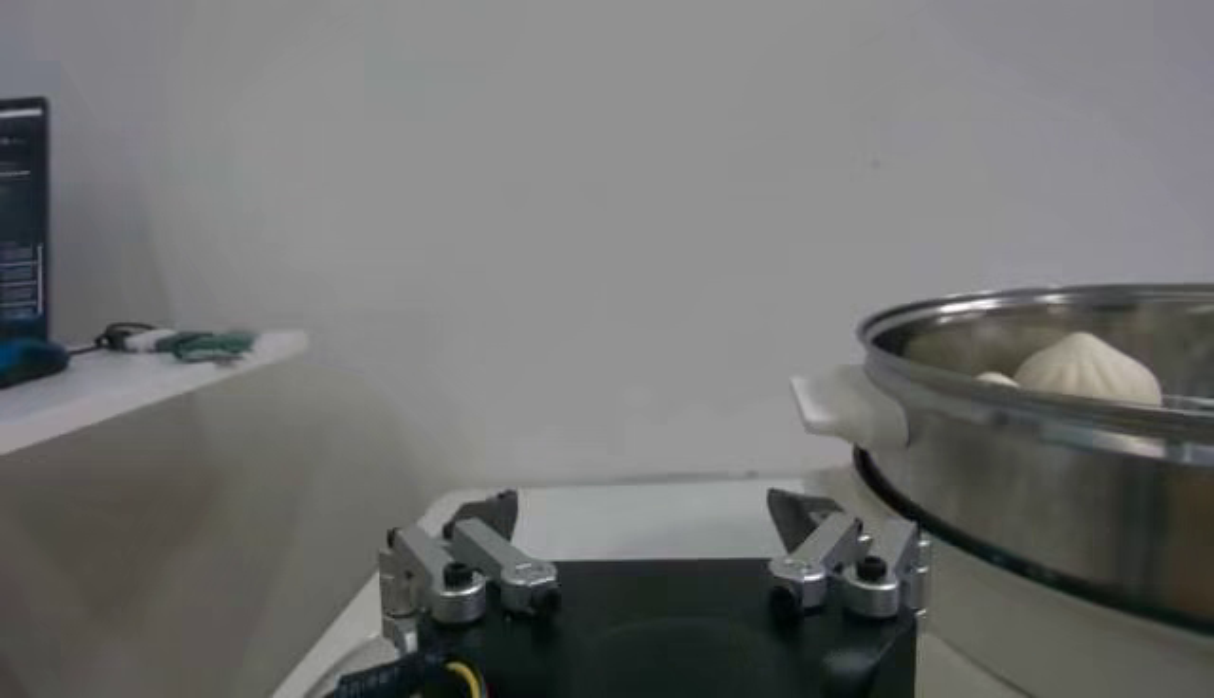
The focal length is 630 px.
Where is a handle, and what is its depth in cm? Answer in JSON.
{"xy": [845, 408], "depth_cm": 29.4}
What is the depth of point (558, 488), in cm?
70.4
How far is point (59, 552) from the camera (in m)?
0.814
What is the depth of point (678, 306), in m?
0.662
